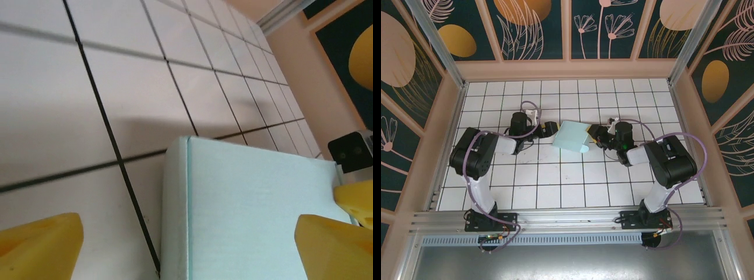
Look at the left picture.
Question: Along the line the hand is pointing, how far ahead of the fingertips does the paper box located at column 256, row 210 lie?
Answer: 5.4 centimeters in the pointing direction.

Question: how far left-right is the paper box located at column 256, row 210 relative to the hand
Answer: Approximately 4.8 centimeters right.

